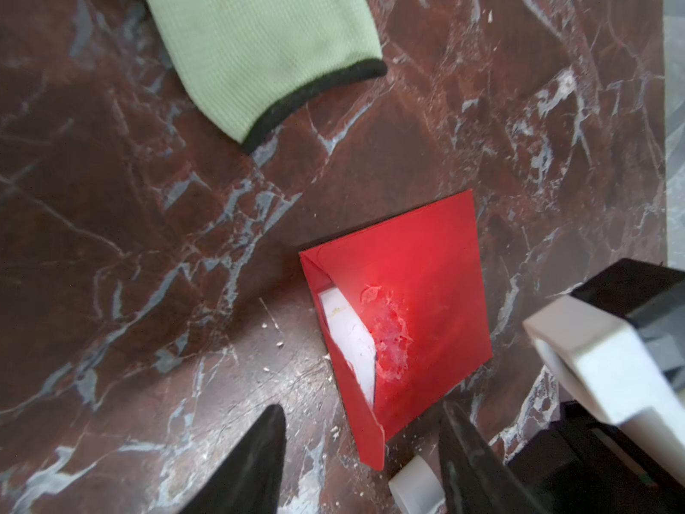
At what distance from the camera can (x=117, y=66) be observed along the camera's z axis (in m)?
0.10

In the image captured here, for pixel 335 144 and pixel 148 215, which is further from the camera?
pixel 335 144

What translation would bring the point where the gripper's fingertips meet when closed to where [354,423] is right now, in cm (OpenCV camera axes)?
(0.0, 3.1, 5.5)

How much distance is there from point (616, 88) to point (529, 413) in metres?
0.27

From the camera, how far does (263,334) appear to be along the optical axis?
0.414ft

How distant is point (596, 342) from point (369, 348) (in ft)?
0.30

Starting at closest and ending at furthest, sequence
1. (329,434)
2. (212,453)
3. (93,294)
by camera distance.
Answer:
(93,294) → (212,453) → (329,434)

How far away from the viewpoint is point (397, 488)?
157mm

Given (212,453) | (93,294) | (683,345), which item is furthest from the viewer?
(212,453)

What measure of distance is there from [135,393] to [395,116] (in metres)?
0.15

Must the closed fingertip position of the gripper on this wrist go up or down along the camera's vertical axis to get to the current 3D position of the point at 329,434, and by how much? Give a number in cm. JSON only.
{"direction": "down", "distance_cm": 3.4}

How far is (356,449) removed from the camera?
0.15m

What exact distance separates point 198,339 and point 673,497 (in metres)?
0.19

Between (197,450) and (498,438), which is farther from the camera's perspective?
(498,438)

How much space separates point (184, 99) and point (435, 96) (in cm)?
11.9

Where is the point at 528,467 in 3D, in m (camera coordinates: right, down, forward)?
(0.088, 0.092, 0.130)

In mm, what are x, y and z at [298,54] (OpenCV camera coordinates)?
(-16, -71, 108)

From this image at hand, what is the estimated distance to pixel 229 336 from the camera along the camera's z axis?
0.395 ft

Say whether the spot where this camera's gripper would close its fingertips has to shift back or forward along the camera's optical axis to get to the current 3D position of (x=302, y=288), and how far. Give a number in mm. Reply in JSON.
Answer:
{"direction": "forward", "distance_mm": 36}

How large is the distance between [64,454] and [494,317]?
0.22 m

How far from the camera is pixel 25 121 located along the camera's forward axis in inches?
3.60

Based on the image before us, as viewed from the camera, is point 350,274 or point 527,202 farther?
point 527,202

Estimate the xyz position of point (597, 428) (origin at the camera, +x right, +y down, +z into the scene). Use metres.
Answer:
(0.126, 0.079, 0.134)

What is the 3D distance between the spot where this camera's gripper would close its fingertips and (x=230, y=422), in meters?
0.06

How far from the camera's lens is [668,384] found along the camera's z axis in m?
0.08

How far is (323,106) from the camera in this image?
12.7cm

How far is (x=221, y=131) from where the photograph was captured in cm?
11.2
